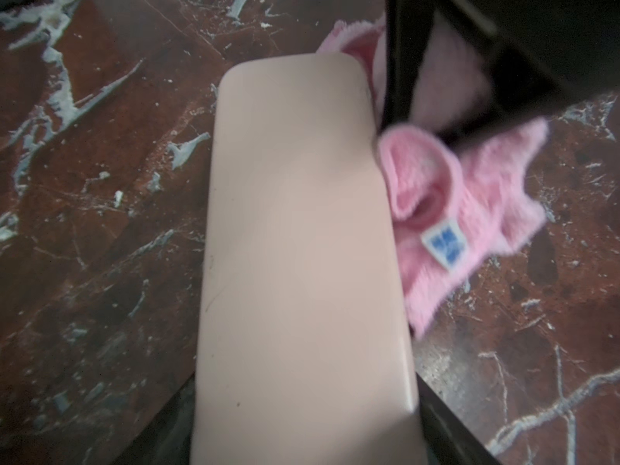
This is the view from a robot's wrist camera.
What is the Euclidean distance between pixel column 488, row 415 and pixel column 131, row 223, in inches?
Looks like 6.9 inches.
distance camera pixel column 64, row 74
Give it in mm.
146 millimeters.
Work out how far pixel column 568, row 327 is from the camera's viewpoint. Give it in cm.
Close to 12.4 centimeters.
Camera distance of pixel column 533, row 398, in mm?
The camera is 113 millimeters from pixel column 533, row 398.
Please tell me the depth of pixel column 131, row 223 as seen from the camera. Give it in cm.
It's about 12.3 centimeters away.
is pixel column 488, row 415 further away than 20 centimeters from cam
No.
